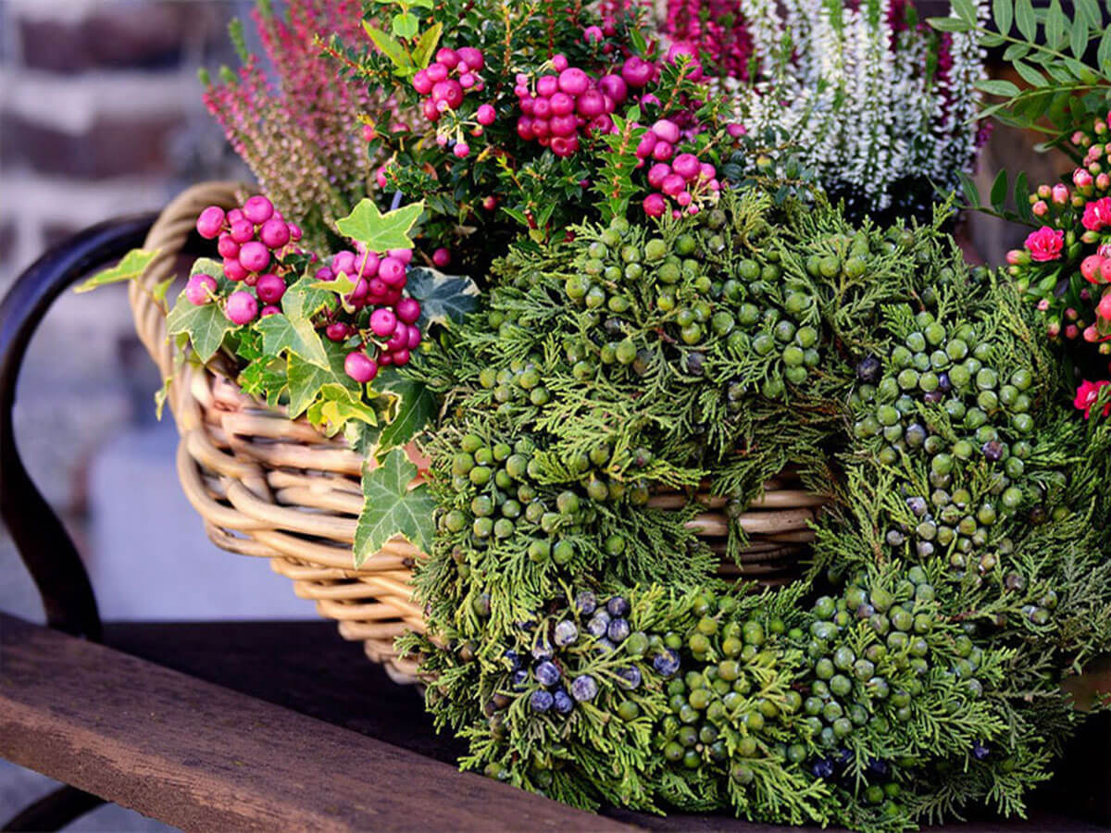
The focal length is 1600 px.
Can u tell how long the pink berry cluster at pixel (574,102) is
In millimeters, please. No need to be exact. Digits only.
60
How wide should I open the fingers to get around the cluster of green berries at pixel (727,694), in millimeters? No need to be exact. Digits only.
47
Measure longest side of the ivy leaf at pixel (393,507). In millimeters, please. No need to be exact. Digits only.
48
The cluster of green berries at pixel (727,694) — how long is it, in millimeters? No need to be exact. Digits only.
70
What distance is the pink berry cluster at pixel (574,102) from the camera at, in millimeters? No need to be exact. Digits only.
634
